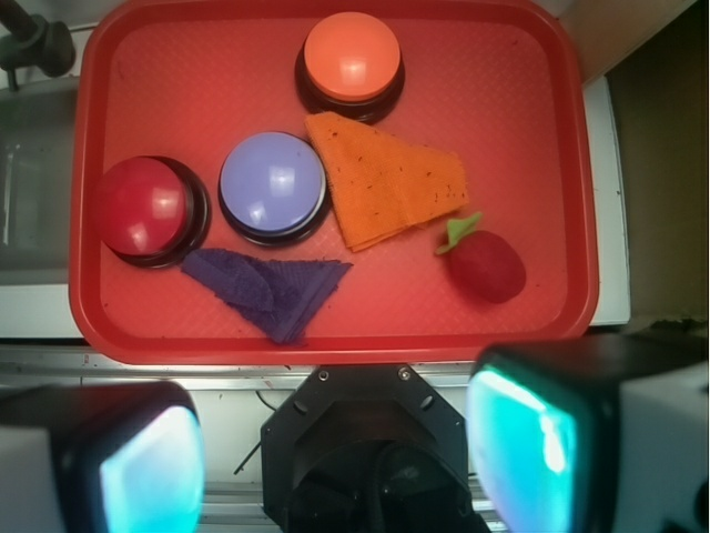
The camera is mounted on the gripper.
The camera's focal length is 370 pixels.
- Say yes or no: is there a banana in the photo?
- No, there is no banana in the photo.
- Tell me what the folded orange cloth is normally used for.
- It is normally used for wiping or cleaning surfaces.
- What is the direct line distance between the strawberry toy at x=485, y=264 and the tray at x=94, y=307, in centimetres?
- Roughly 30.9 cm in a straight line.
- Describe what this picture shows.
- A red tray holds three round push buttons, an orange cloth, a purple cloth and a red toy with a green leafy top, with the black parts of a gripper at the bottom.
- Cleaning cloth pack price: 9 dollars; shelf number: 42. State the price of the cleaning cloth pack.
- The cleaning cloth pack costs 9 dollars.
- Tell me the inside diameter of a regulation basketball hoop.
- A regulation basketball hoop is about 46 centimetres (18 inches) across on the inside.
